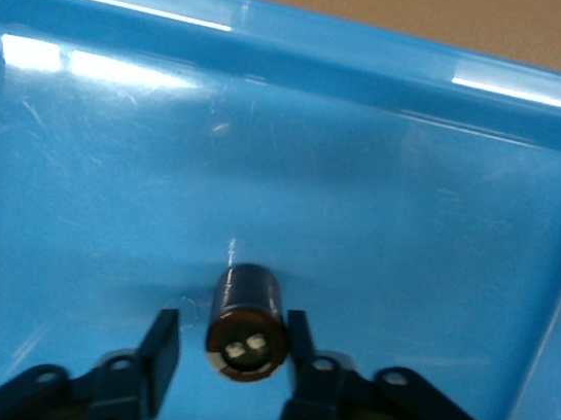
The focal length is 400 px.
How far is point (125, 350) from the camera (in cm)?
12.4
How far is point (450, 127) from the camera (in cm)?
16.6
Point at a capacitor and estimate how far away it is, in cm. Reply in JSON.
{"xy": [247, 345], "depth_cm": 13.9}
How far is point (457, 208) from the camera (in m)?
0.175
